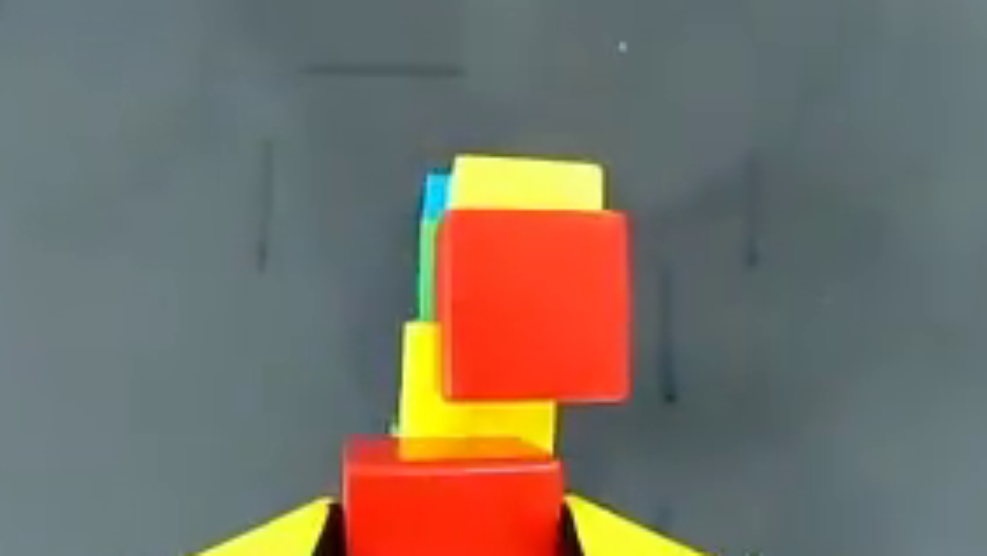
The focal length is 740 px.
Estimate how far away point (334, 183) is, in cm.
23.2
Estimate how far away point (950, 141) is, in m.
0.255
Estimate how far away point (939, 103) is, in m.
0.257
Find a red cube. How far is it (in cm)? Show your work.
Location: (533, 284)
Edges: (439, 305), (628, 305)
Size in pixels = 628 - 439 = 189 px
Actual size ≈ 3.0 cm
Depth = focal length * actual size / size in pixels = 740 * 3.0 / 189 = 11.7 cm
